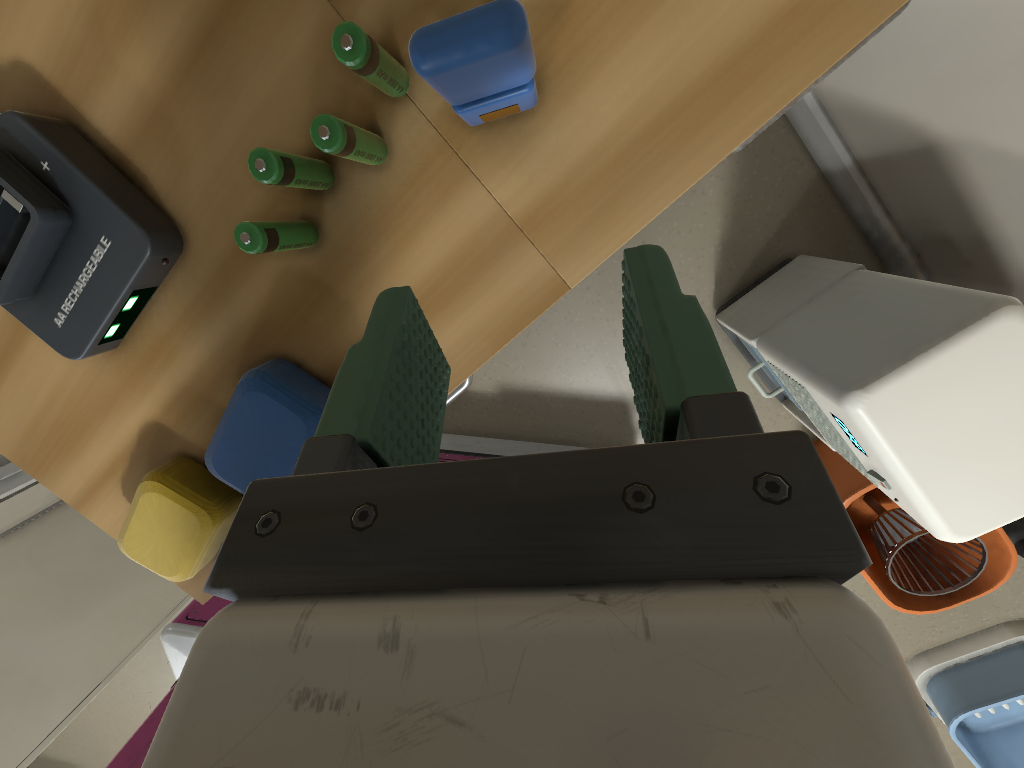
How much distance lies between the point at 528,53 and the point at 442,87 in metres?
0.03

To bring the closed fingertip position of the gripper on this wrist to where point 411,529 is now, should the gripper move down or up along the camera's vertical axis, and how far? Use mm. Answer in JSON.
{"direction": "down", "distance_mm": 43}

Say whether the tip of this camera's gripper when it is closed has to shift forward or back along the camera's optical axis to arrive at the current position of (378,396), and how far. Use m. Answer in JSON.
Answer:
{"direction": "back", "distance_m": 0.035}

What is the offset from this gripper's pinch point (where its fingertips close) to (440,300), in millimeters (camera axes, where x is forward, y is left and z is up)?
(111, 45, 27)

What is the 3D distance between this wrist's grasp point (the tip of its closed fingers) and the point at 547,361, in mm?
1026

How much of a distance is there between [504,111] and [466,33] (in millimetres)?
63

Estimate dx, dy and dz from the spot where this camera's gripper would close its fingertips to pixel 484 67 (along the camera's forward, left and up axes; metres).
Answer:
(0.014, 0.013, 0.087)

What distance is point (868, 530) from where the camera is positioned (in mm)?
1216

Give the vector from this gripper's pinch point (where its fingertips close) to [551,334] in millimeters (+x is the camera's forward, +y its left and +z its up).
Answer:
(992, -101, 111)

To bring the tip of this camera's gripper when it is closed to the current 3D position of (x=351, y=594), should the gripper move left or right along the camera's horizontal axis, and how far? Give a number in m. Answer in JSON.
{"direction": "left", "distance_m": 0.028}

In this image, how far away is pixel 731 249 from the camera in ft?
3.27

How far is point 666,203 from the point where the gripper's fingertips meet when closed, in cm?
12.8

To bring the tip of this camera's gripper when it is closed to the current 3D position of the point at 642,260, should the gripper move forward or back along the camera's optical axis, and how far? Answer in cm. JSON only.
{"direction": "back", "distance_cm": 2.5}

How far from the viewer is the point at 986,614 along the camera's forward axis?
1282 mm

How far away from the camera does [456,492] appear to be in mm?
68

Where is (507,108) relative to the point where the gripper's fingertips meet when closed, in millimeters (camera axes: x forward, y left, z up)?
(59, 6, 102)

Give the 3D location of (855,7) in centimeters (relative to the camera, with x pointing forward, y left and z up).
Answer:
(17.5, -14.2, 15.6)

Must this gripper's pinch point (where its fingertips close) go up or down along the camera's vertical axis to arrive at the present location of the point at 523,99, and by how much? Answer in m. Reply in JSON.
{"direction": "up", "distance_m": 0.102}

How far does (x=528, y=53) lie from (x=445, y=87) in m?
0.03

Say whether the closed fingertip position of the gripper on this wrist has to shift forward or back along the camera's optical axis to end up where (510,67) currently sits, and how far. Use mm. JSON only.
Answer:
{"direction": "forward", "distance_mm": 20}
